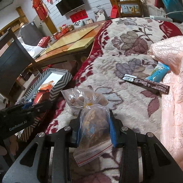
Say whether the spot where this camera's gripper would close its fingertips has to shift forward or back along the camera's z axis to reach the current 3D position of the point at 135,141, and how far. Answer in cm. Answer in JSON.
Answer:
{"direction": "back", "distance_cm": 7.2}

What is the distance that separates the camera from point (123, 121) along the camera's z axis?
0.552 feet

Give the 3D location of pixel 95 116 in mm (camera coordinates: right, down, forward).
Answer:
(6, 34, 113)

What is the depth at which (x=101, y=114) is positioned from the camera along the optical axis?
11.5 centimetres

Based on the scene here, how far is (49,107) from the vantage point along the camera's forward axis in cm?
16.3

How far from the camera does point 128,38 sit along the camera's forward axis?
31.4 centimetres

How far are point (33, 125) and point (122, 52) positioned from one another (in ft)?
1.537

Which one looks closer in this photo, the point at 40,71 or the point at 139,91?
the point at 139,91

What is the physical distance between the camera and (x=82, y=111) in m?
0.116

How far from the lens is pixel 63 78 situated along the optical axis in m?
0.291

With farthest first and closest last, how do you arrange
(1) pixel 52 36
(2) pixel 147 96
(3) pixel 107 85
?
1. (1) pixel 52 36
2. (3) pixel 107 85
3. (2) pixel 147 96

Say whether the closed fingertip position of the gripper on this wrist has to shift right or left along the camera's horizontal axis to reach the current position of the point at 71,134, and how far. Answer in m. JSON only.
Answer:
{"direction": "left", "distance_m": 0.027}

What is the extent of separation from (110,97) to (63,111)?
14.6cm

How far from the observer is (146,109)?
0.565 feet

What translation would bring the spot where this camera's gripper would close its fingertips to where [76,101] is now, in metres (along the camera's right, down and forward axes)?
(-0.031, -0.021, 0.013)

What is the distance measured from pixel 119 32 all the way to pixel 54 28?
2.663m

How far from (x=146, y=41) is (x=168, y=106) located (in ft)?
0.955

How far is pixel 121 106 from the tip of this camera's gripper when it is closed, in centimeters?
9.5

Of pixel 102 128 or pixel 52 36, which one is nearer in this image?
pixel 102 128

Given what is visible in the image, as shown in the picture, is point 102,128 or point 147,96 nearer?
point 102,128

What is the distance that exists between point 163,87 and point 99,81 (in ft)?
0.622

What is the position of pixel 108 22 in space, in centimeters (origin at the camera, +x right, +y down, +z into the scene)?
(10.2, -43.8, 41.6)

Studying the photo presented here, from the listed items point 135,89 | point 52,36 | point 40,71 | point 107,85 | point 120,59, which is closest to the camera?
point 135,89

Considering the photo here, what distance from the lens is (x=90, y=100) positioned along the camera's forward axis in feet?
0.431

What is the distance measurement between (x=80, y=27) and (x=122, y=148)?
211.4cm

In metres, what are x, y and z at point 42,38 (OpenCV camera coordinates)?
(-1.024, -1.095, 1.332)

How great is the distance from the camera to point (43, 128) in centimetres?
25.5
